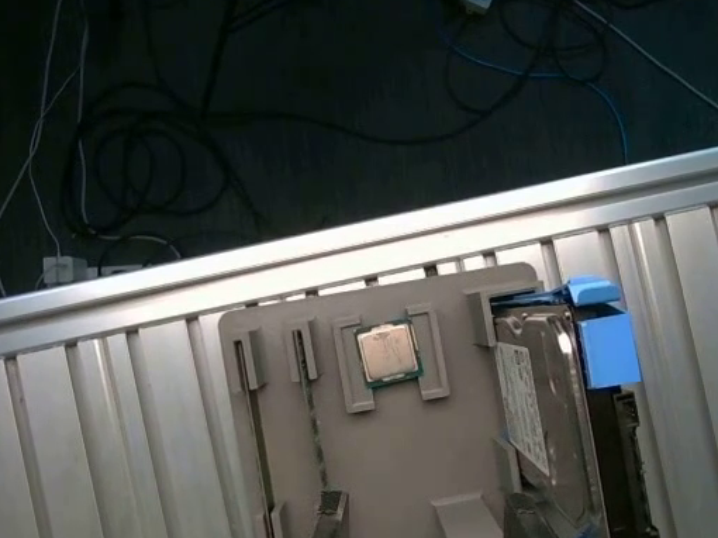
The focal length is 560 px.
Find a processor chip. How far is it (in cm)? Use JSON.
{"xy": [387, 355], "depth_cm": 34.5}
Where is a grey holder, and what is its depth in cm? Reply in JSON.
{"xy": [404, 476], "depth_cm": 35.4}
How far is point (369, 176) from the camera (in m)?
1.204
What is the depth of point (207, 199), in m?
1.192
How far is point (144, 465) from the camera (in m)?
0.356
